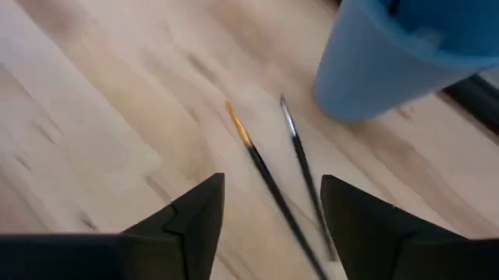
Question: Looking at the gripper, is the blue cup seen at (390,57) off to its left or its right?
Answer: Right, that's it.

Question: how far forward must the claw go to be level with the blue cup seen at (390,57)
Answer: Close to 2.3 centimetres.

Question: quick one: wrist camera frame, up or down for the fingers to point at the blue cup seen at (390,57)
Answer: Up, in the image.

